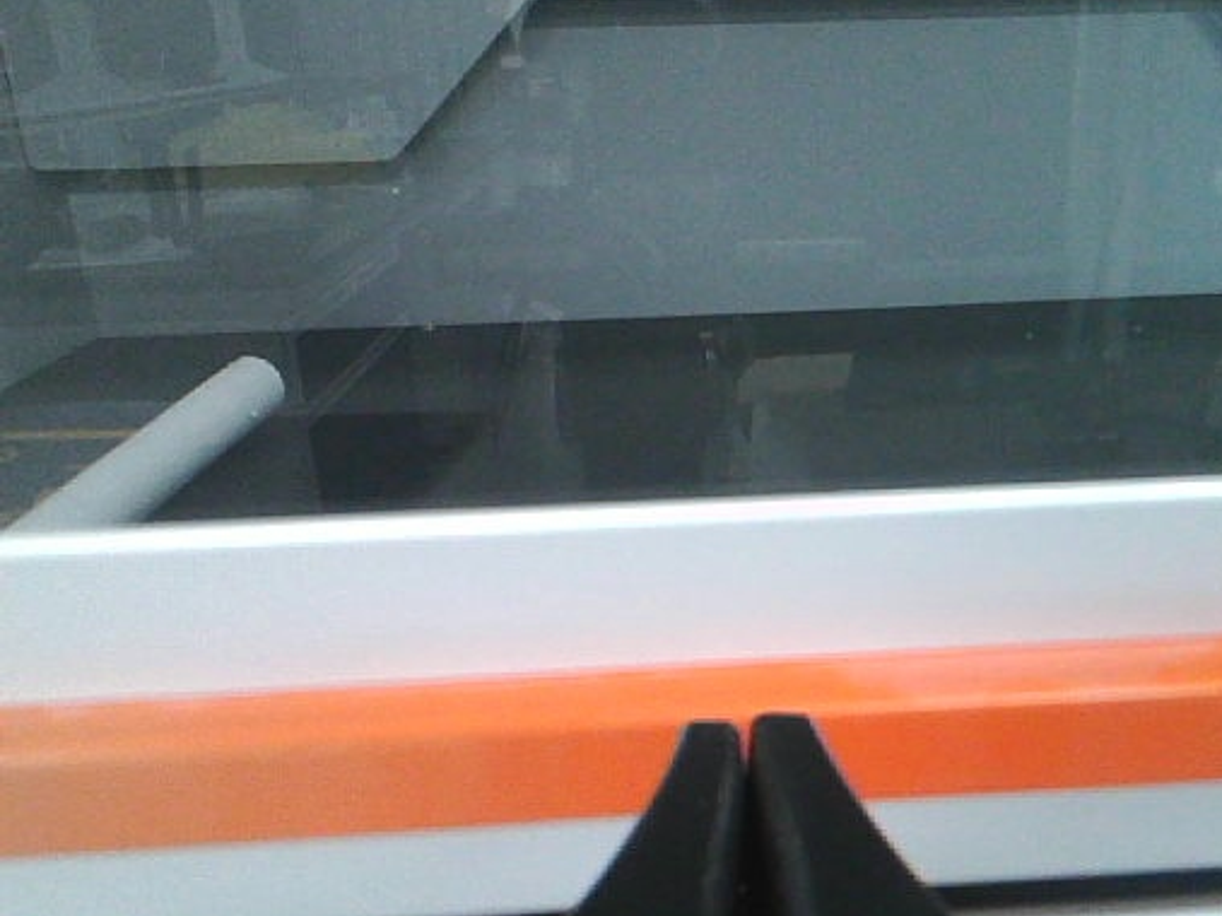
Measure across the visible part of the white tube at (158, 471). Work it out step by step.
Actual size ≈ 3.5 cm
Edge pixels: (132, 436), (174, 492)
Apparent size = √((174 − 132)² + (492 − 436)²) = 70 px
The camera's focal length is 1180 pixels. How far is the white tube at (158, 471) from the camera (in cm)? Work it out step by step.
Depth = focal length × actual size / apparent size = 1180 × 3.5 / 70 = 59.0 cm
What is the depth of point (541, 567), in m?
0.25
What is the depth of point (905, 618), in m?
0.26
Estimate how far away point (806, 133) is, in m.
0.86
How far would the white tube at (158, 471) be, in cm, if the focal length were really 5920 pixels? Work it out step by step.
Depth = focal length × actual size / apparent size = 5920 × 3.5 / 70 = 296.0 cm
